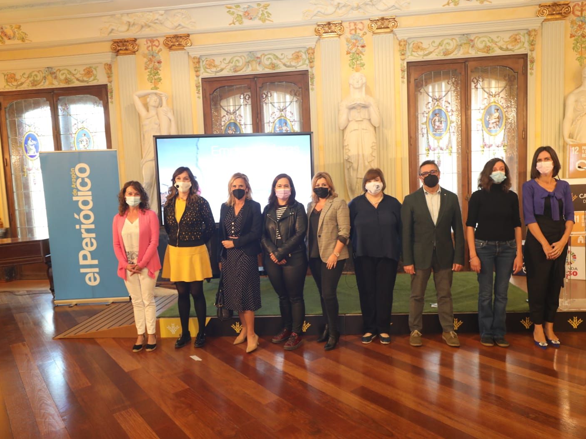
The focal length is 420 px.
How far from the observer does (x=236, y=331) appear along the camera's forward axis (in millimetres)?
3860

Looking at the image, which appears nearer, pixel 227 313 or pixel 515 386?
pixel 515 386

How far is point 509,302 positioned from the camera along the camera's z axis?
394cm

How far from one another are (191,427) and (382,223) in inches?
78.4

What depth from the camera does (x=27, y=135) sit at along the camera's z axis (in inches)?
255

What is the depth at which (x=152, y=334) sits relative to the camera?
3611mm

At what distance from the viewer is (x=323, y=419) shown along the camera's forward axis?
2.41 metres

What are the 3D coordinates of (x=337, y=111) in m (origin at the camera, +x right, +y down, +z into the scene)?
(0.61, -1.48, 5.78)

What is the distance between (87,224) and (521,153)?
5.56 m

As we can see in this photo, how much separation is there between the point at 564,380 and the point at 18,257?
17.9 ft

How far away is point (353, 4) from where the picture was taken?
5584 millimetres

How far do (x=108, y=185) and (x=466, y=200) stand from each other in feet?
15.1

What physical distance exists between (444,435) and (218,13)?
223 inches

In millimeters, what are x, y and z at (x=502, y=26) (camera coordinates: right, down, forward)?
(2718, -2501, 5458)

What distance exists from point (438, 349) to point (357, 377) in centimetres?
83

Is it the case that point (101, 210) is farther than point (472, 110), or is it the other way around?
point (472, 110)

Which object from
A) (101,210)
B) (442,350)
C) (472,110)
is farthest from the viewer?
(472,110)

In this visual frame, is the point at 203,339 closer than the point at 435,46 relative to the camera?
Yes

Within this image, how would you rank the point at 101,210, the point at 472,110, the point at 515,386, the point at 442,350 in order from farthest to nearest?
the point at 472,110 → the point at 101,210 → the point at 442,350 → the point at 515,386

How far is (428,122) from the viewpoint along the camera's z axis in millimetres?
5807

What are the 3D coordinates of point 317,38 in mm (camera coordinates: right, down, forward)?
(340, -2453, 5714)

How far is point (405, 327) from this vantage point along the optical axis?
3736 mm

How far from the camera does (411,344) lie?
3416 mm
